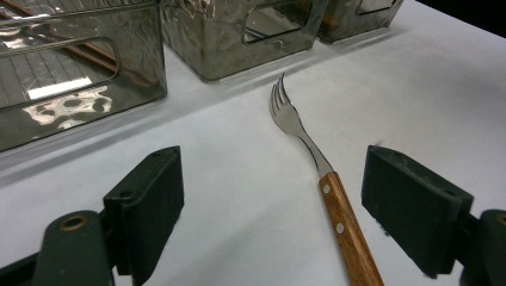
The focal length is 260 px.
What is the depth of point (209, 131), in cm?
19.7
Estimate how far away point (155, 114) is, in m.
0.20
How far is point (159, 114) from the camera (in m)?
0.20
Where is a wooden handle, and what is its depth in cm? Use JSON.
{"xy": [356, 253], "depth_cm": 14.0}
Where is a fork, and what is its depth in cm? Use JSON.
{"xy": [350, 229], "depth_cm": 14.7}
